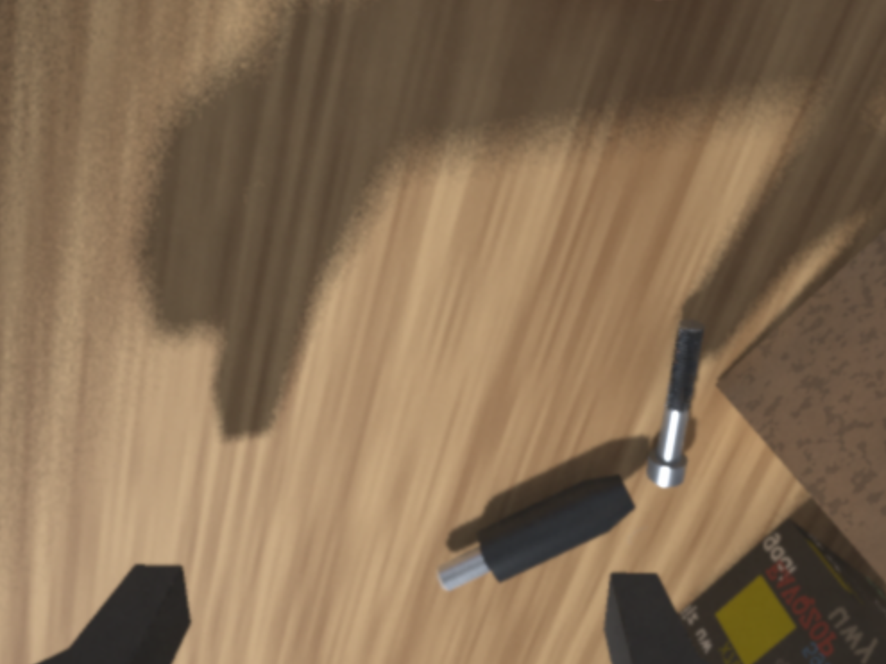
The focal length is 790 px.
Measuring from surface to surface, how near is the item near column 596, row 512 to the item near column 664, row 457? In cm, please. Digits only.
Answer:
0.5
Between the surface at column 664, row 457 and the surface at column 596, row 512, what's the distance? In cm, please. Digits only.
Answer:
1.8
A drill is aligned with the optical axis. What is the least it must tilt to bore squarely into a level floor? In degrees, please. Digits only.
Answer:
27
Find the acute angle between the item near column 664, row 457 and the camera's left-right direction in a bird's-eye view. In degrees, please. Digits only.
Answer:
89
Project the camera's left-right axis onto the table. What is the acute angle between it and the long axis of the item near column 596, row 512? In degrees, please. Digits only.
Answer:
26
